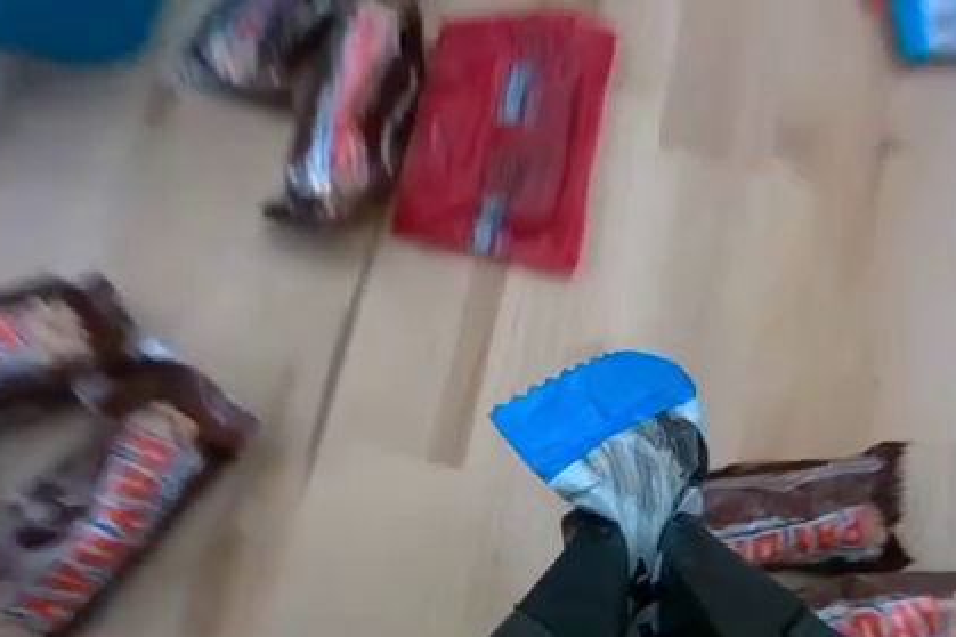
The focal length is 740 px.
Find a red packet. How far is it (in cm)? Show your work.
Location: (509, 110)
Endpoints: (418, 116), (593, 148)
Size in the image = √((593 − 418)² + (148 − 116)²) = 178 px
Physical size ≈ 6.2 cm
Depth = focal length × physical size / size in the image = 740 × 6.2 / 178 = 25.8 cm
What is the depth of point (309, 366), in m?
0.229
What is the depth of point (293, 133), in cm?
23.3
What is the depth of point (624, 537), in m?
0.097
